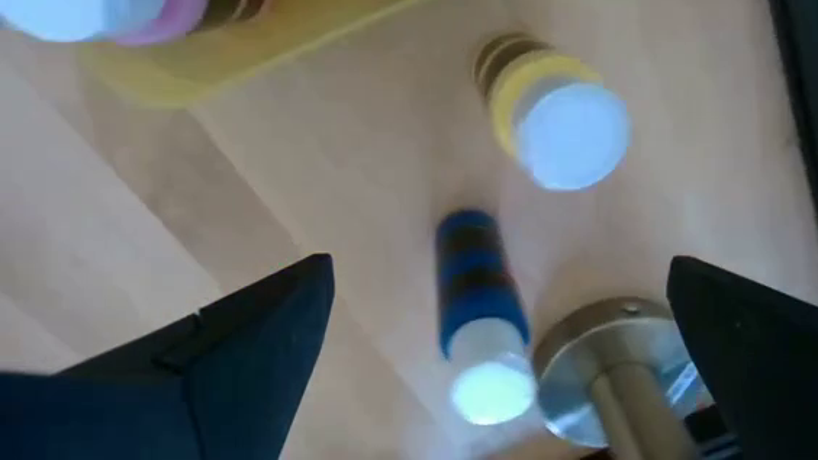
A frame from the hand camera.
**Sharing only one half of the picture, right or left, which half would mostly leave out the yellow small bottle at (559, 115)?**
left

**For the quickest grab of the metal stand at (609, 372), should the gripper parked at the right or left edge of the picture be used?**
right

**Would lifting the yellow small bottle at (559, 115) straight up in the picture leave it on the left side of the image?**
no

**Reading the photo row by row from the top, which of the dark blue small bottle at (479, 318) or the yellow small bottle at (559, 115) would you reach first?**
the yellow small bottle

